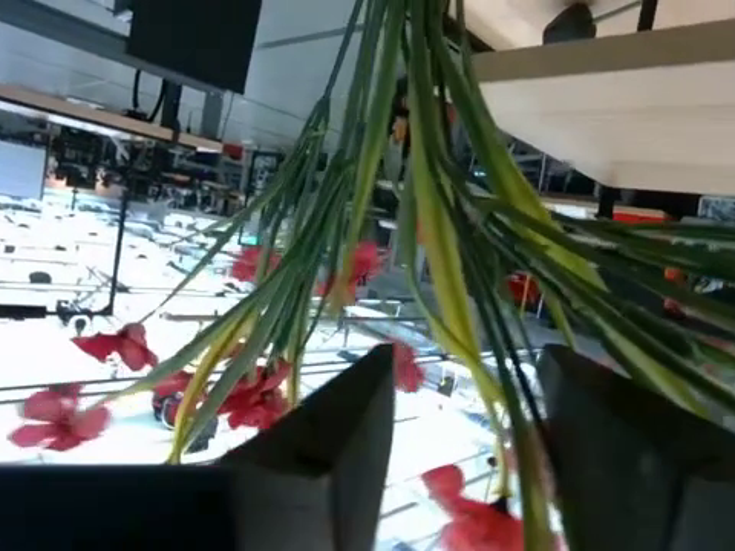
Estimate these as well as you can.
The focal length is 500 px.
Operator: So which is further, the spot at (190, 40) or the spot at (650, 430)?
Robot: My answer is the spot at (190, 40).
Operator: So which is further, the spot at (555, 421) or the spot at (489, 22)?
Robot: My answer is the spot at (489, 22).
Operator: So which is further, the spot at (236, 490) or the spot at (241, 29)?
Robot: My answer is the spot at (241, 29).
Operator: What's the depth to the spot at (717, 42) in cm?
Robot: Maybe 13.0 cm.
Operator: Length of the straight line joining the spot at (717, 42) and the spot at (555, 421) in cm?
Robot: Best guess: 11.8 cm.
